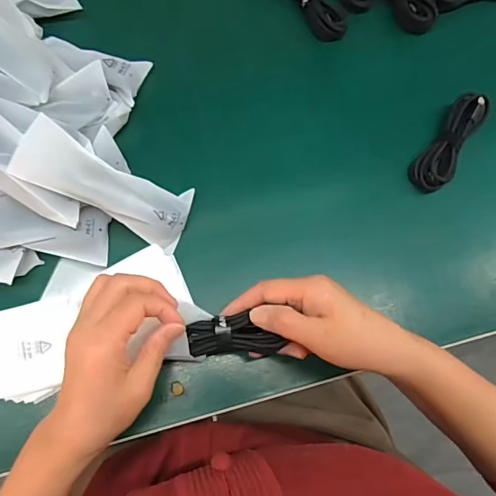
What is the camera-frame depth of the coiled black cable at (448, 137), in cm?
41.7
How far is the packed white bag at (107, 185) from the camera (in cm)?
37.2
